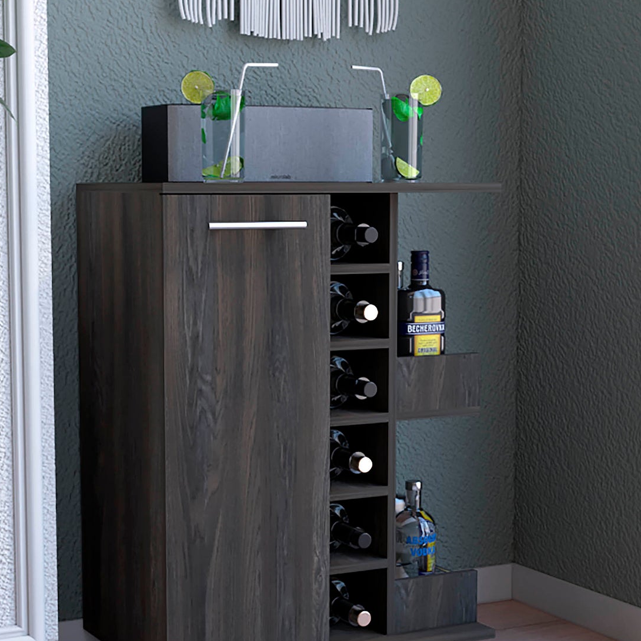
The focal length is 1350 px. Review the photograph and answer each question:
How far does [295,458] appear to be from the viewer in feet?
8.54

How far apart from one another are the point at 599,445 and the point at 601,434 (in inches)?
1.1

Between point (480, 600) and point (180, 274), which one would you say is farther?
point (480, 600)

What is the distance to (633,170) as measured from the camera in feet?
9.82

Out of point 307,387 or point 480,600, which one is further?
point 480,600

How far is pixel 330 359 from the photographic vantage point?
8.77 feet

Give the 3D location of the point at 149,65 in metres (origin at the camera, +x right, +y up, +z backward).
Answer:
(-0.36, 0.54, -2.88)

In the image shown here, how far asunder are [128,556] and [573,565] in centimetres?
114

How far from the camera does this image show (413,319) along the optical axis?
280cm

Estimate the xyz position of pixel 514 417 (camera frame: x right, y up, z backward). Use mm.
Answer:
(489, -245, -3394)

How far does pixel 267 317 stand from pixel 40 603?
0.69 meters

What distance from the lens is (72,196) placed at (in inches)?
111

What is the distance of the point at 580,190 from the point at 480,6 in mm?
511

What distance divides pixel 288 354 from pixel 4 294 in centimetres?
54

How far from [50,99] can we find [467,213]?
105cm

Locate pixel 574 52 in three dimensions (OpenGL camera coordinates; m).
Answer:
(0.59, 0.62, -3.16)

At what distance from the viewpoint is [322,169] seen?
278 centimetres

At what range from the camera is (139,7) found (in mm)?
2857

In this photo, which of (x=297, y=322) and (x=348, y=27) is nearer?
(x=297, y=322)

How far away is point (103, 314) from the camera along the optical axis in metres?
2.70

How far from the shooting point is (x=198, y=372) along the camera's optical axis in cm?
250
